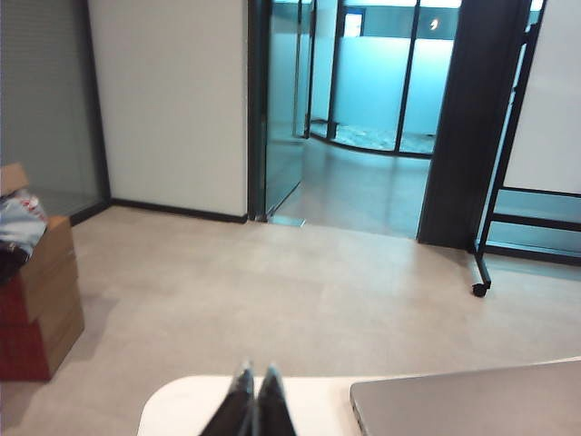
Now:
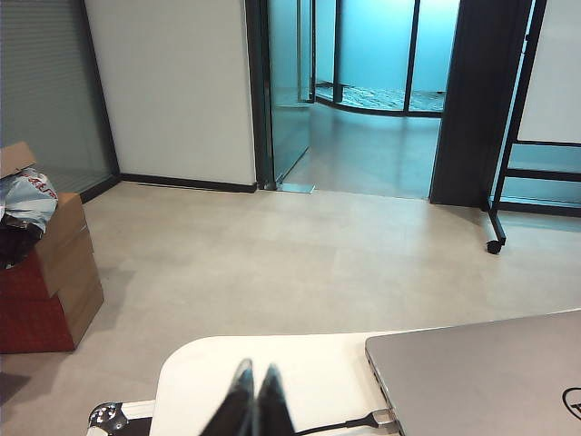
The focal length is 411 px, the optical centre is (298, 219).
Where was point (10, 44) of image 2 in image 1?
[12, 66]
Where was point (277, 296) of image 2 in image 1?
[262, 331]
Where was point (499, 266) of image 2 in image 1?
[484, 310]
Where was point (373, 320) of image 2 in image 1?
[358, 359]
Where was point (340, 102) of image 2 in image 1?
[334, 139]
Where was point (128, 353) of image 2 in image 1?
[105, 385]
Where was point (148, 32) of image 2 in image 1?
[150, 63]
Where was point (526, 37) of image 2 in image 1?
[514, 88]
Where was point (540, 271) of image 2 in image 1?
[525, 316]
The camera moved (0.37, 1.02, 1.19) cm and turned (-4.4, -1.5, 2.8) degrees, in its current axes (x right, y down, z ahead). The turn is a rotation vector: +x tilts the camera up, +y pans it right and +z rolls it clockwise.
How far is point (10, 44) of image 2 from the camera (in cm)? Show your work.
In image 1: (12, 66)
Lens distortion: small
Corrected for the turn = (12, 66) rotated by (4.4, 1.5, -2.8) degrees = (11, 46)
Shift in y = 46 - 44 = 2 px, too small to triangulate
Depth: about 193.7 cm
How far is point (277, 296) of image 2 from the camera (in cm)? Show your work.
In image 1: (262, 331)
Lens distortion: small
Corrected for the turn = (262, 331) rotated by (4.4, 1.5, -2.8) degrees = (278, 299)
Shift in y = 299 - 296 = 3 px, too small to triangulate
Depth: about 163.3 cm
